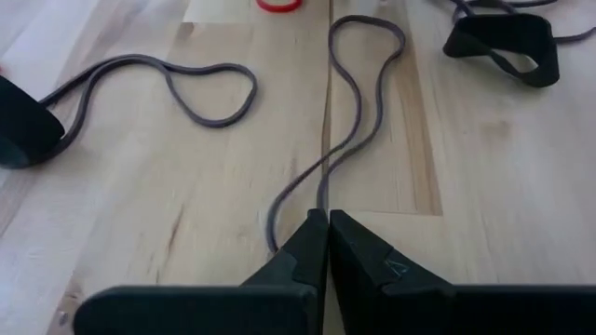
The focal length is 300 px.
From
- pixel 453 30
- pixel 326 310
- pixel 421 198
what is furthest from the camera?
pixel 453 30

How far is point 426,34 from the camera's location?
159mm

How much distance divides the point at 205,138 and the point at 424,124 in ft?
0.31

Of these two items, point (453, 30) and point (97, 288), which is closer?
point (97, 288)

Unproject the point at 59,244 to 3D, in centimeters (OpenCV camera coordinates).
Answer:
(-8.5, 2.6, 10.5)

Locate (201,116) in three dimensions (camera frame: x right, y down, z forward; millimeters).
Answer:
(-44, -24, 134)

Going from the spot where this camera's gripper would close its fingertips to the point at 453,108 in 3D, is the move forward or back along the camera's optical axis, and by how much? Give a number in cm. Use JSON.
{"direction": "forward", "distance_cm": 2.5}

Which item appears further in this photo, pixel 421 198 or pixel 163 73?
pixel 163 73

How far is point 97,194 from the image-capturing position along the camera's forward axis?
0.377 ft

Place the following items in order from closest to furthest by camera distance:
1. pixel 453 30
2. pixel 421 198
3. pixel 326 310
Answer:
pixel 326 310 < pixel 421 198 < pixel 453 30

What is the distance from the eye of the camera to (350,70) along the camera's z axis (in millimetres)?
147

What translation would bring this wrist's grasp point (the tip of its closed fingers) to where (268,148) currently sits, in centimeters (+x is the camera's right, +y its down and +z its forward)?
(-2.3, -2.8, 1.5)

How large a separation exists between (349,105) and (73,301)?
0.411 feet

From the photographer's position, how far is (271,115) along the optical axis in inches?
5.25

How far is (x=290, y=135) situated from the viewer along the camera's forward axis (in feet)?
0.42

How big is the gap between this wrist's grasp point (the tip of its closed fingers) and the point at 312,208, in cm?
0.8

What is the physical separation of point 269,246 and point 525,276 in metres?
0.09

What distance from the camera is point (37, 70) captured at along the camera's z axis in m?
0.15

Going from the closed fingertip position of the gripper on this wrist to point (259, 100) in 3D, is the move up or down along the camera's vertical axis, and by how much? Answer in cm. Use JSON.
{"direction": "up", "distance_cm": 5.1}

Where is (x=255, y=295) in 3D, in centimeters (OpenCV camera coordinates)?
(-0.5, 1.5, 3.5)

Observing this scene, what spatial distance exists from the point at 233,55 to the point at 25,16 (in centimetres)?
12.5

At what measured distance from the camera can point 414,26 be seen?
162 mm

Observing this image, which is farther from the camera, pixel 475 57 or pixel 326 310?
pixel 475 57

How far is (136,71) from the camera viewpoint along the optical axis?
14.8cm

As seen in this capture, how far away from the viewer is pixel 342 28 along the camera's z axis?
0.16m

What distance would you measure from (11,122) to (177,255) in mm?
79

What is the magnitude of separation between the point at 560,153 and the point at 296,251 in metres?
0.12
